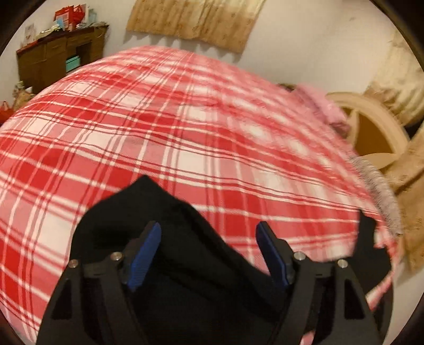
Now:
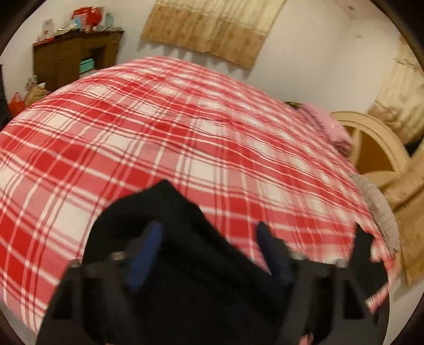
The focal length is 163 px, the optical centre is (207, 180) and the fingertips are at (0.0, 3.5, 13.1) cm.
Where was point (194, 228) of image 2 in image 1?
[187, 229]
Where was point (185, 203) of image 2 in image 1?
[174, 201]
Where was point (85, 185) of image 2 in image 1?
[65, 192]
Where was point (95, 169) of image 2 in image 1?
[74, 173]
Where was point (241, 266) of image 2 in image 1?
[237, 270]
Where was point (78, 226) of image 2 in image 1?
[61, 238]
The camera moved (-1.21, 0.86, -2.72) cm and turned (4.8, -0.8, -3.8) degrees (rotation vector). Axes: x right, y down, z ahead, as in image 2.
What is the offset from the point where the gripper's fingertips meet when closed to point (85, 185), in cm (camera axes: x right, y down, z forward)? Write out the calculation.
Same point in image 1: (65, 192)
Lens distortion: too large to triangulate
Depth ≈ 17.2 cm
Right of the camera ≈ -16.2 cm
Down from the camera ≈ 0.6 cm
Offset = (right, down, depth) - fingertips = (-16.2, 0.6, 17.2) - (0.0, 3.5, 13.1) = (-16.2, -2.9, 4.1) cm
Between the fingers? no
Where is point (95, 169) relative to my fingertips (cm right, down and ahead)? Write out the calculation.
Same point in image 1: (74, 173)
Lens distortion: too large to triangulate
Depth ≈ 19.3 cm
Right of the camera ≈ -16.0 cm
Down from the camera ≈ -1.6 cm
Offset = (right, down, depth) - fingertips = (-16.0, -1.6, 19.3) - (0.0, 3.5, 13.1) = (-16.0, -5.1, 6.2) cm
Between the fingers? no
